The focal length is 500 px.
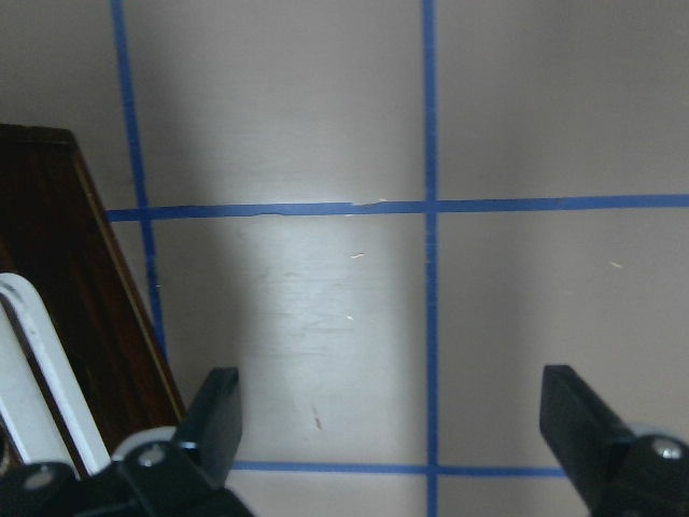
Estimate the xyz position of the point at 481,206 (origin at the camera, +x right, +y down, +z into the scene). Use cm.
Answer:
(10.1, -4.0, 39.7)

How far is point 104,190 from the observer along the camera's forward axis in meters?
0.415

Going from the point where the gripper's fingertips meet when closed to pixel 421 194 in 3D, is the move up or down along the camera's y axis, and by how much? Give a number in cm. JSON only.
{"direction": "up", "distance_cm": 8.8}

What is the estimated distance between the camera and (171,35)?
38.5cm

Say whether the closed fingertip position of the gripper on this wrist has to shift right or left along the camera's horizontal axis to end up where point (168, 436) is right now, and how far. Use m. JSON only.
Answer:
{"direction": "left", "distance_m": 0.053}

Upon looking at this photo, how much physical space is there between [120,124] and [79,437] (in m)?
0.243

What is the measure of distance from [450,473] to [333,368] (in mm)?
143

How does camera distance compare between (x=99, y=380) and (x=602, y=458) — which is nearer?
(x=602, y=458)

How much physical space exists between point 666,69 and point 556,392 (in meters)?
0.339

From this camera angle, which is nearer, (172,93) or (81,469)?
(81,469)

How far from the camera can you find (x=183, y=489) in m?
0.087

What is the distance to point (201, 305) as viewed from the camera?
43.2 centimetres

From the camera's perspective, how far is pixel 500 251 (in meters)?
0.404

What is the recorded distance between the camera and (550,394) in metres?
0.137

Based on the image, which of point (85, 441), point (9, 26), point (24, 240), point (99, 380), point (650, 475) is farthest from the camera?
point (9, 26)

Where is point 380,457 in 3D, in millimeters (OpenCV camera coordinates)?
(25, 180, 453)

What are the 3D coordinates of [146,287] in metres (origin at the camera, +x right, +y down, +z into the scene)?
(-0.177, 0.026, 0.432)

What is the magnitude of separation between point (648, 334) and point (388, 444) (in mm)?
237

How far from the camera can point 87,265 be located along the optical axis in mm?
379

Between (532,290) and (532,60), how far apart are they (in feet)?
0.579

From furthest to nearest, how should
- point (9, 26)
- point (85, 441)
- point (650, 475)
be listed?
1. point (9, 26)
2. point (85, 441)
3. point (650, 475)

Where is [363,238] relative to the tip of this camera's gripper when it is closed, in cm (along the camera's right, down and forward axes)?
(-0.3, -5.3, 25.0)

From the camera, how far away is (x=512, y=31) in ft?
1.206

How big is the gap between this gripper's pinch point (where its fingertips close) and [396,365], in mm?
279

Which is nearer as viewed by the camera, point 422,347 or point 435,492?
point 422,347

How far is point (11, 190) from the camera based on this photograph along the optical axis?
0.323m

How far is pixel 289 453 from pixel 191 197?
24.4 cm
